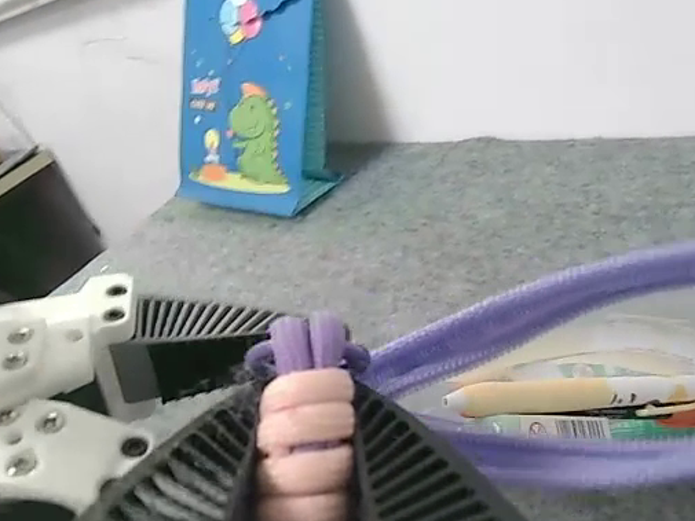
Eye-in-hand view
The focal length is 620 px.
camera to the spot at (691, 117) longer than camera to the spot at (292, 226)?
No.

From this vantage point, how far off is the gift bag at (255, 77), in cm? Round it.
About 61 cm.

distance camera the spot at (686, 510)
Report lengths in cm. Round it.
About 26 cm.

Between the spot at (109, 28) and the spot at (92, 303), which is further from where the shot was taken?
The spot at (109, 28).

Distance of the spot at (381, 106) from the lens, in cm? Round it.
About 64 cm.

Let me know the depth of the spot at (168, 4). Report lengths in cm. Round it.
About 73 cm.

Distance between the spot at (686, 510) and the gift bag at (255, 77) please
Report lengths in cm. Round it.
About 51 cm.

